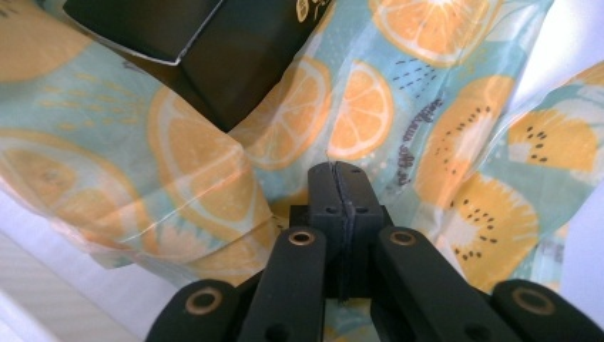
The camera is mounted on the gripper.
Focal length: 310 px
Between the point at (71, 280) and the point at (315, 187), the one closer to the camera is the point at (315, 187).
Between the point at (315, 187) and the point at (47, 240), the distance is 12.1 cm.
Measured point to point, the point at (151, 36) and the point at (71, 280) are 10.1 cm apart.
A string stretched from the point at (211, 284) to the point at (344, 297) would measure 3.7 cm.
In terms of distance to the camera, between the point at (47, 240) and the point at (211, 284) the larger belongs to the point at (47, 240).
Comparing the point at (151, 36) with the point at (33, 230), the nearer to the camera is the point at (151, 36).
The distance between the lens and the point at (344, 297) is 8.2 cm.
